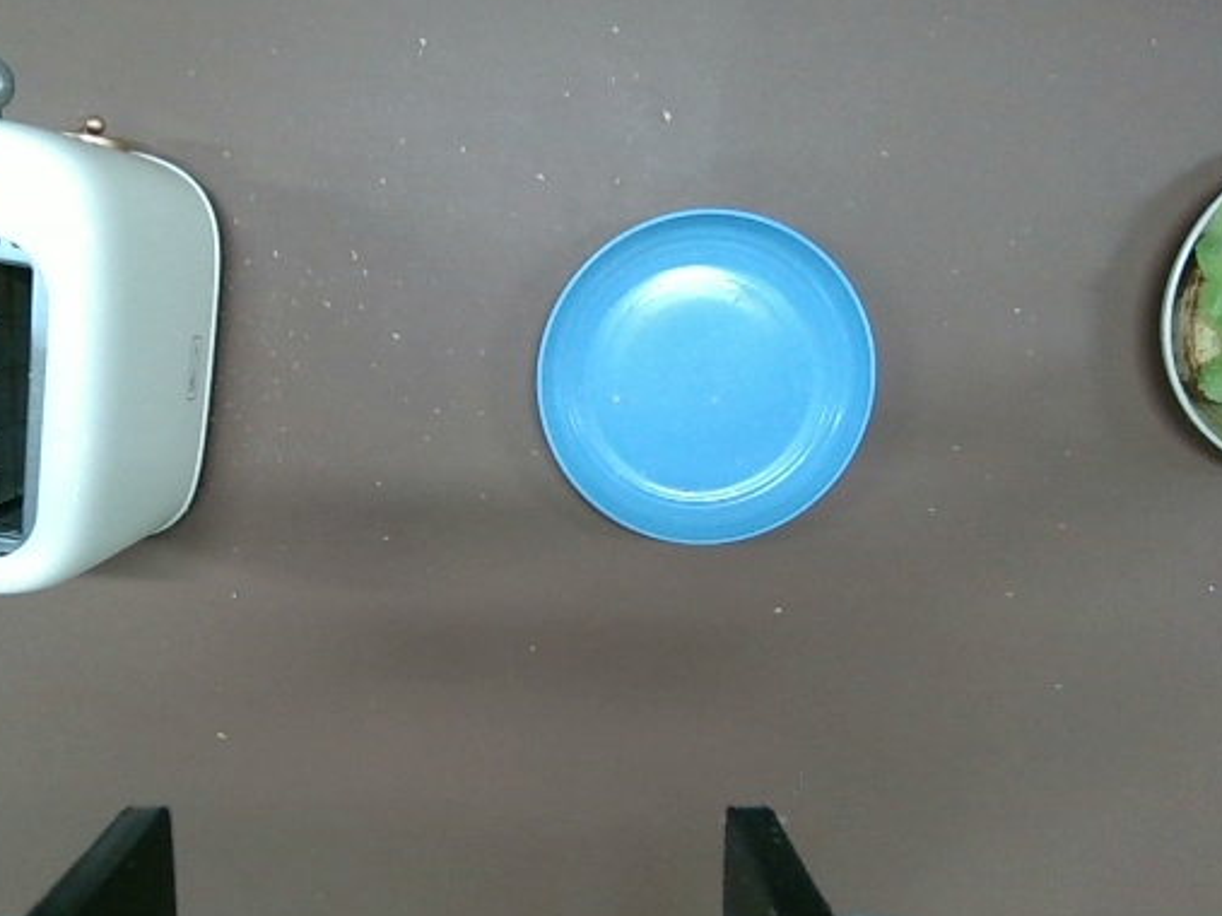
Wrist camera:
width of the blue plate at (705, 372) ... 20 centimeters
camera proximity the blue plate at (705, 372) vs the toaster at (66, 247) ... The toaster
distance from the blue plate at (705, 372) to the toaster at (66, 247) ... 35 centimeters
